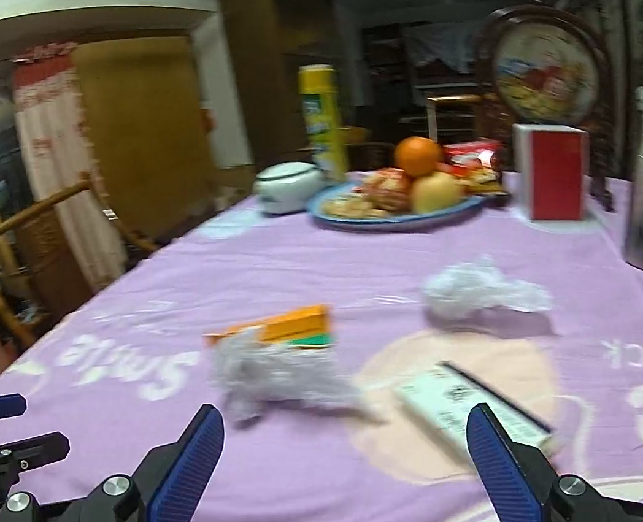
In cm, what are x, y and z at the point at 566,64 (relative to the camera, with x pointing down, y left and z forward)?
(-35.9, -40.7, 48.7)

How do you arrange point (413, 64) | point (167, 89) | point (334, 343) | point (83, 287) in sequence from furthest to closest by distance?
point (413, 64), point (167, 89), point (83, 287), point (334, 343)

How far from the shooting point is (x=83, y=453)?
0.245 m

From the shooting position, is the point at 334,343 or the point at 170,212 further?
the point at 170,212

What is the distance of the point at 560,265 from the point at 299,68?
2.621 metres

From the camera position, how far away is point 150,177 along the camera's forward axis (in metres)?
2.205

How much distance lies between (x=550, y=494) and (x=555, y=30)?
703 millimetres

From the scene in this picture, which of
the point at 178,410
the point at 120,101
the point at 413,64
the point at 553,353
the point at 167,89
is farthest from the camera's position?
the point at 413,64

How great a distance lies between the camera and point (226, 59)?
240.5 cm

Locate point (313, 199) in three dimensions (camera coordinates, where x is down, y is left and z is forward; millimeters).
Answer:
(-125, 17, 754)

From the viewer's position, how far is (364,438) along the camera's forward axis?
22.4cm

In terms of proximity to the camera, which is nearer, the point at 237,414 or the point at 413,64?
the point at 237,414

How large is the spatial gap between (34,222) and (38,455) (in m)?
1.140

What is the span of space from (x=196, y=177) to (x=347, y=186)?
2.097 metres

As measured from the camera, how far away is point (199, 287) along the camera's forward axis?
506 mm

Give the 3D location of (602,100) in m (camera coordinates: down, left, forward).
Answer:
(-0.304, -0.478, 0.486)

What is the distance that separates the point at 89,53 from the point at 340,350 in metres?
2.316

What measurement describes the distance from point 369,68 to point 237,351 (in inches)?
220.89

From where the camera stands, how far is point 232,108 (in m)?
2.568

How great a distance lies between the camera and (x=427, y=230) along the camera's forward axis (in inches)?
21.07

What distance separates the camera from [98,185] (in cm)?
182.2

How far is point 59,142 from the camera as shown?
155.3 cm
